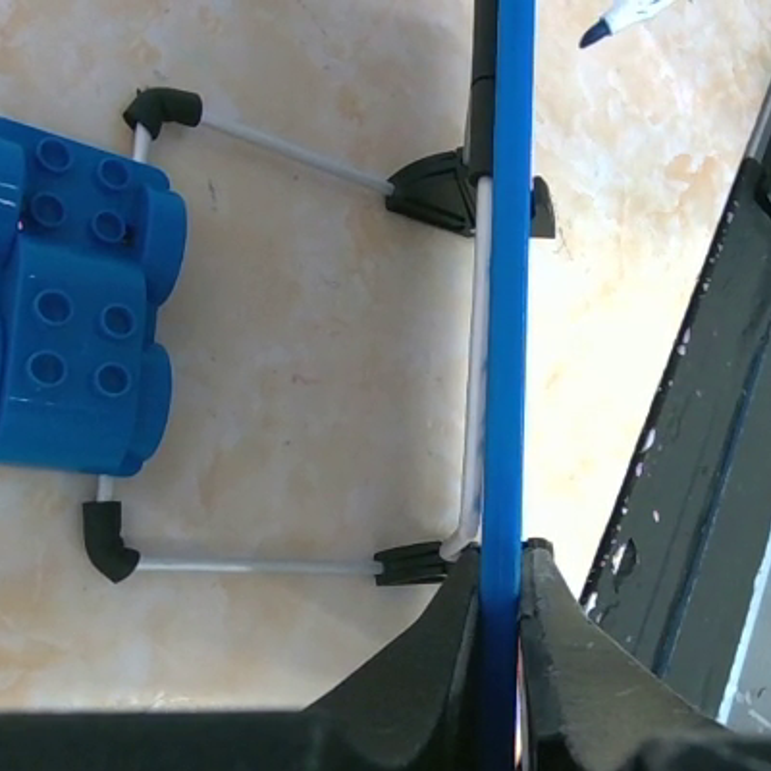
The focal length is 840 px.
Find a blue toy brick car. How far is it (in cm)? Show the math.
Location: (72, 216)
Edges: (42, 467), (78, 143)
Span in pixels = sqrt((78 - 42)**2 + (467 - 143)**2) = 326 px
True span ~ 9.3 cm
Distance = focal length * true span / span in pixels = 840 * 9.3 / 326 = 24.0 cm
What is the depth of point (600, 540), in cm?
40.5
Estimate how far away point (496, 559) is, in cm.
11.8
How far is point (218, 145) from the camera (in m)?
0.286
